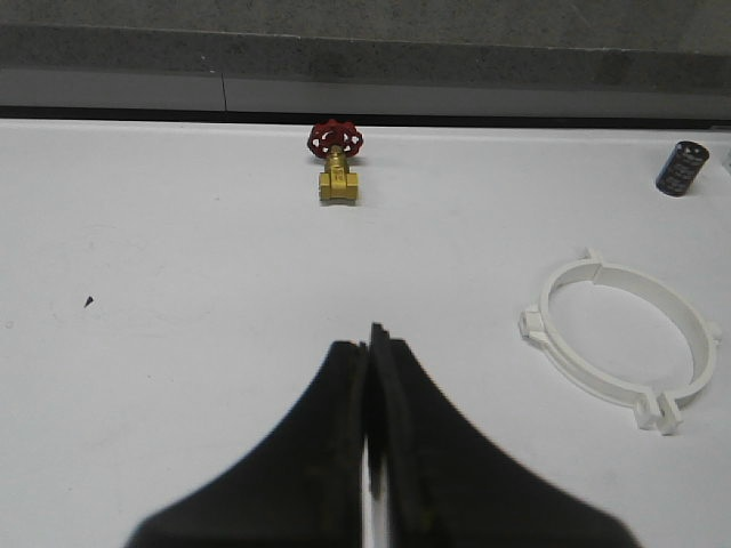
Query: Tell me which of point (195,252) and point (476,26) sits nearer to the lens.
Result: point (195,252)
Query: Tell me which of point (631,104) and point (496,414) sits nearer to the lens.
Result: point (496,414)
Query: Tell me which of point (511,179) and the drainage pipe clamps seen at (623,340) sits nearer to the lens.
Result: drainage pipe clamps seen at (623,340)
